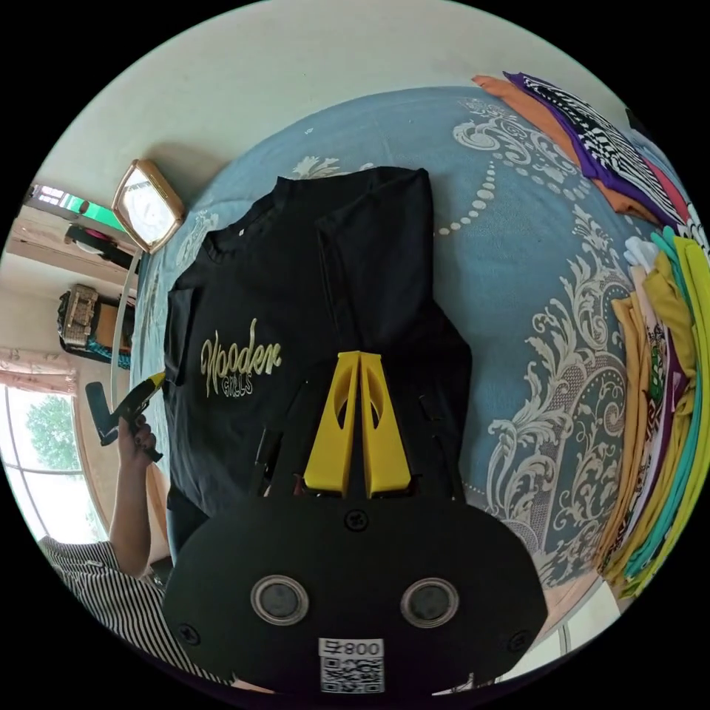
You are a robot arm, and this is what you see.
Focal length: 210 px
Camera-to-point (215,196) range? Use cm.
46.2 cm
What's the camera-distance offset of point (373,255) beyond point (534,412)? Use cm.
7.0 cm
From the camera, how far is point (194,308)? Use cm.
39.7 cm
